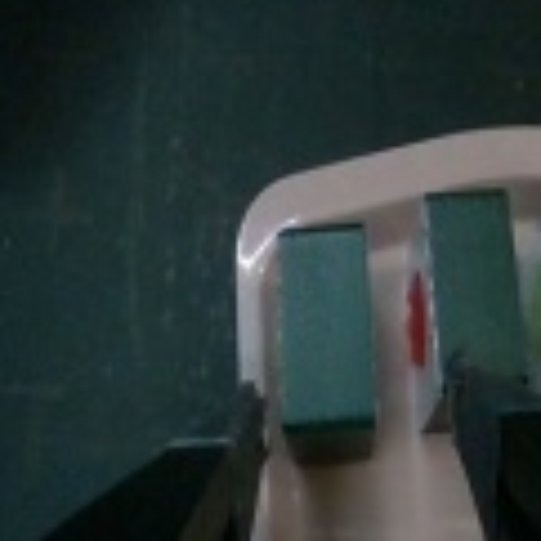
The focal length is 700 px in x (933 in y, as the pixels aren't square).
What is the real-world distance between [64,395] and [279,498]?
6.3 cm

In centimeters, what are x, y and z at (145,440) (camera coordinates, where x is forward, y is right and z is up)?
(19.1, -3.3, -3.4)

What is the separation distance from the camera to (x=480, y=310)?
0.500 feet

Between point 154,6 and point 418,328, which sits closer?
point 418,328

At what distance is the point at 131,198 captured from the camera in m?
0.209

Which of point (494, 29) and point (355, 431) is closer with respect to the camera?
point (355, 431)

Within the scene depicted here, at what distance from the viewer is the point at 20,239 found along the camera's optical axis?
0.209m

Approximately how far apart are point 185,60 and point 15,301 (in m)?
0.073

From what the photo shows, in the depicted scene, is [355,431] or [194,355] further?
[194,355]

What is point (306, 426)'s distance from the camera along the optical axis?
0.153 meters

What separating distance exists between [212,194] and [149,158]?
21 mm

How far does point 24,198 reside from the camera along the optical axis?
0.212m

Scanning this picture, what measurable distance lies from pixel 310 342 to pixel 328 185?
0.049 metres

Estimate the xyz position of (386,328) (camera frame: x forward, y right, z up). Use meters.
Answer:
(0.193, 0.033, -0.012)

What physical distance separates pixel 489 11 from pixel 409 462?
0.364 ft

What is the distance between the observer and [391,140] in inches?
8.21

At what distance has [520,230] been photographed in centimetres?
19.4

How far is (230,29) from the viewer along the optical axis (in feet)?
0.728

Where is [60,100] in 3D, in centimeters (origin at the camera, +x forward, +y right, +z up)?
(21.9, -6.2, 3.8)

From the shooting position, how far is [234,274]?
201 mm

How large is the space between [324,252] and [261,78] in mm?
71
